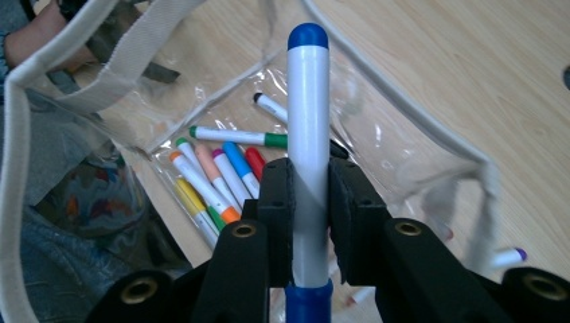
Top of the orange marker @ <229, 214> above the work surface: 38 mm.
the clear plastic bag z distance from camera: 382 mm.
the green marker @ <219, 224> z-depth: 312 mm.
